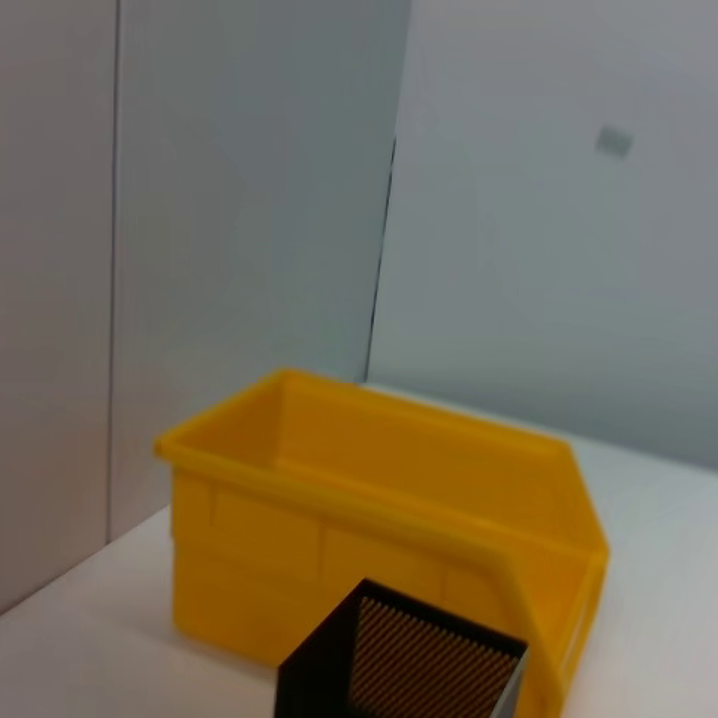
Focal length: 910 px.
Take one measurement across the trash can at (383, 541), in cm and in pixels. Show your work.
Physical span ≈ 24.4 cm
Edges: (171, 492), (601, 593)
Apparent span = √((601 - 171)² + (593 - 492)²) = 442 px
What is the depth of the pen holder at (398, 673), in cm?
35.5
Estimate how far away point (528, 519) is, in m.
0.527
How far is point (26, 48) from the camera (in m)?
0.435
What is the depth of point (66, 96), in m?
0.465
